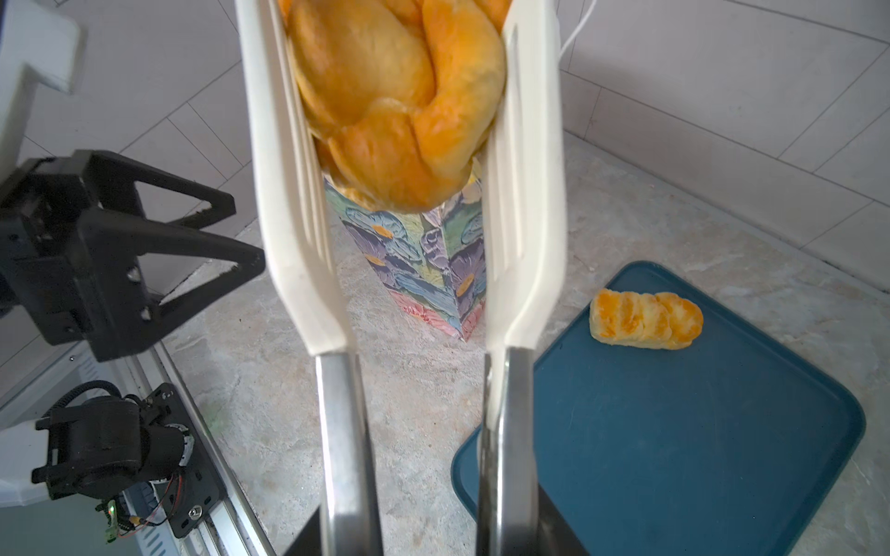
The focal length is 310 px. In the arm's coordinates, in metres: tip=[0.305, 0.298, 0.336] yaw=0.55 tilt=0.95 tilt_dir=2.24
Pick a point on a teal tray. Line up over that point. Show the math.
Teal tray: at (693, 446)
Going straight down, the gripper lands at: (470, 471)
Error right in the picture: about 0.246 m
Error up in the picture: about 0.021 m
Picture right, in the arm's axes = (cos(yaw), sin(yaw)) = (cos(0.55), sin(0.55)) = (0.853, 0.523)
Picture up, in the arm's axes = (-sin(yaw), cos(yaw)) = (-0.523, 0.853)
Move = error right * picture right + error up * picture up = 0.246 * (0.853, 0.523) + 0.021 * (-0.523, 0.853) = (0.199, 0.147) m
Goal = tip + move = (0.305, 0.298) + (0.199, 0.147) = (0.504, 0.445) m
Distance to move = sqrt(0.199^2 + 0.147^2) = 0.247 m
Lined up before the move (within 0.02 m)? 0.247 >= 0.02, so no
